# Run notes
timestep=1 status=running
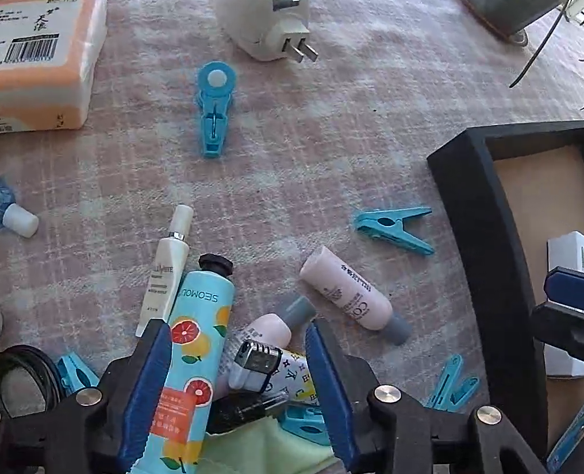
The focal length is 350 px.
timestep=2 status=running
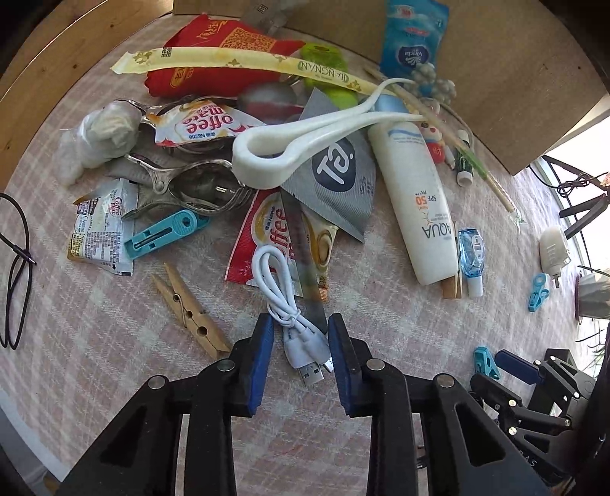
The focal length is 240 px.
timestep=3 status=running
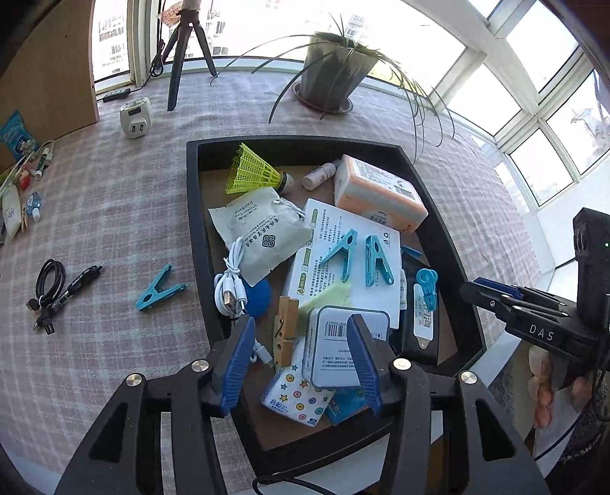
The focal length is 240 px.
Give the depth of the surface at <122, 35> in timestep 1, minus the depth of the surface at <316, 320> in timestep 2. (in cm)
6.1 centimeters
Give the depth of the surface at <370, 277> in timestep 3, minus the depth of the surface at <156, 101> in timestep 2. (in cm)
9.0 centimeters
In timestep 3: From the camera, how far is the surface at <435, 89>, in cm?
53.4 centimeters
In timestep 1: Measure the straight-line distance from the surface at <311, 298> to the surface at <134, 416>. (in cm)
11.9 centimeters
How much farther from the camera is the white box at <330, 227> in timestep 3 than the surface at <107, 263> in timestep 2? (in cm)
12.8 centimeters
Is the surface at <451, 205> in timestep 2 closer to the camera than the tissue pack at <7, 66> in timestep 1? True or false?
False
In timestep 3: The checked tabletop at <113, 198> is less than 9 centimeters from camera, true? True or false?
False
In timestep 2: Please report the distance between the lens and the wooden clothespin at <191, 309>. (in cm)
10.5 centimeters
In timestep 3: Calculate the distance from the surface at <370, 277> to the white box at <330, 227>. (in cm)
6.3 centimeters
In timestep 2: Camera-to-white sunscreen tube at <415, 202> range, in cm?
12.5 centimeters
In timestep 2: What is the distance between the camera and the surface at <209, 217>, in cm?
12.0 centimeters
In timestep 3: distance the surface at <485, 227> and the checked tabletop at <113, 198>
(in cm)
67.7 centimeters
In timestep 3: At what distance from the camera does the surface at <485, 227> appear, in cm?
41.0 centimeters
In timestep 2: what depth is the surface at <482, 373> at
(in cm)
13.1 centimeters
